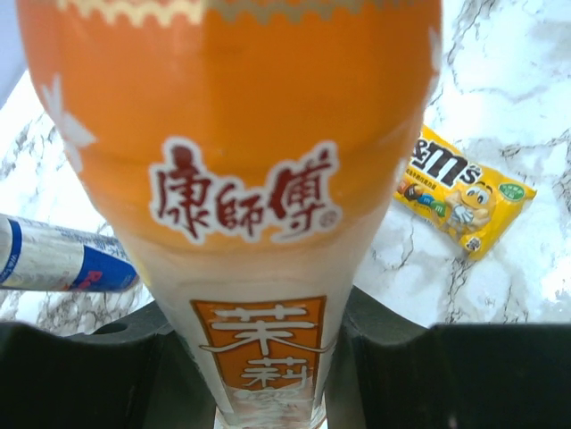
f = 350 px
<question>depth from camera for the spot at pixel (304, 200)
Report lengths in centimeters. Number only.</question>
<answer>4.9</answer>
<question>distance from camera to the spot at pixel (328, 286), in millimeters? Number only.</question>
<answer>62</answer>
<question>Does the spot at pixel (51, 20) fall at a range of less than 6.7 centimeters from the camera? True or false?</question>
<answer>true</answer>
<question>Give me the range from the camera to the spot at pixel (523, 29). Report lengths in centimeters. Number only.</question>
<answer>26.7</answer>
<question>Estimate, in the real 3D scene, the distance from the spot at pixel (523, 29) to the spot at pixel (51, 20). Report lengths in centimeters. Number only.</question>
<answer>33.2</answer>
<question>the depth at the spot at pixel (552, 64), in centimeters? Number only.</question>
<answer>25.4</answer>
